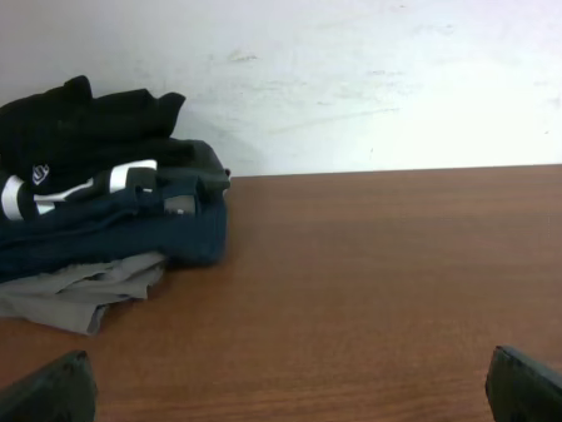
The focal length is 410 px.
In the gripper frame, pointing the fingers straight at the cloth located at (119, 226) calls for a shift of 6 inches to the left and 4 inches down.
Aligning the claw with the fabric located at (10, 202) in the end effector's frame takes 10 inches to the left and 3 inches down.
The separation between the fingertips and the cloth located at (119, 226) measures 13 inches.
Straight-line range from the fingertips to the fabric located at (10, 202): 15 inches.
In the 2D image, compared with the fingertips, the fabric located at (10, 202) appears higher.
